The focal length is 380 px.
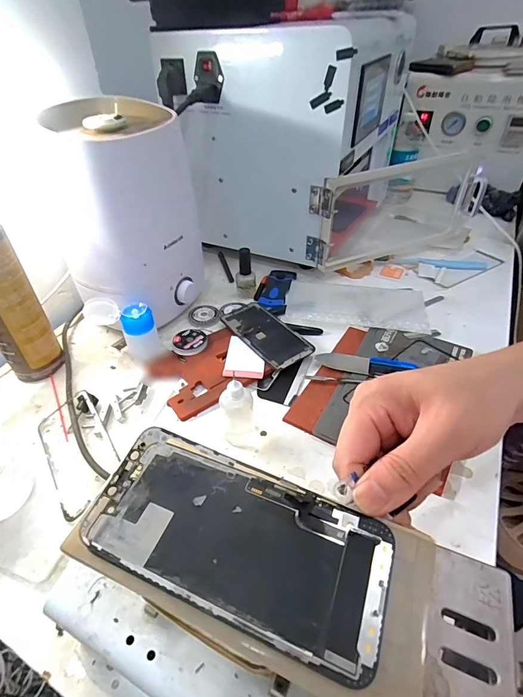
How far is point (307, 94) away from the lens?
49.6cm

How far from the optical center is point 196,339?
513mm

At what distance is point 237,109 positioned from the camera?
543mm

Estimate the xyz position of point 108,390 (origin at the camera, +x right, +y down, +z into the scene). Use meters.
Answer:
(-0.187, 0.052, 0.449)

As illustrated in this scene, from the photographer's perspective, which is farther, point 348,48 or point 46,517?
point 348,48

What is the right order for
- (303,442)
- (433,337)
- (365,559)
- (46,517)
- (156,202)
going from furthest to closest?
(433,337)
(156,202)
(303,442)
(46,517)
(365,559)

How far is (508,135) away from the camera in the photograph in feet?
2.648

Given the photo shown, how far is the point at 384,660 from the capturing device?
0.504 ft

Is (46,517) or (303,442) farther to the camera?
(303,442)

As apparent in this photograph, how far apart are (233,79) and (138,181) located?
220 millimetres

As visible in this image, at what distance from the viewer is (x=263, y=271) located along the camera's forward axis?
69.2 cm

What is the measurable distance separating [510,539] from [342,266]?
2.980 feet

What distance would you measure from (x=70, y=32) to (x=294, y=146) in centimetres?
32.1

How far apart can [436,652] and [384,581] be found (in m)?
0.030

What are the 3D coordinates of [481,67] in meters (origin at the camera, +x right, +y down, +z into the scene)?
(0.444, -0.569, 0.811)

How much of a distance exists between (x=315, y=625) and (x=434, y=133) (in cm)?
97.1

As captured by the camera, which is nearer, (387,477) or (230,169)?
(387,477)

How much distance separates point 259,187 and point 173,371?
33.2 centimetres

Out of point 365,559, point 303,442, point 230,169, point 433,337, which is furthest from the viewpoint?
point 230,169

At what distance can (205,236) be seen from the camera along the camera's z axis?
27.70 inches

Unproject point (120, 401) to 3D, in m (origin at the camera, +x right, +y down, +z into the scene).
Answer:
(-0.168, 0.063, 0.439)

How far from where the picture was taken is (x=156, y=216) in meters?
0.467

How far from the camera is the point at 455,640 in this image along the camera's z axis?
0.525 feet
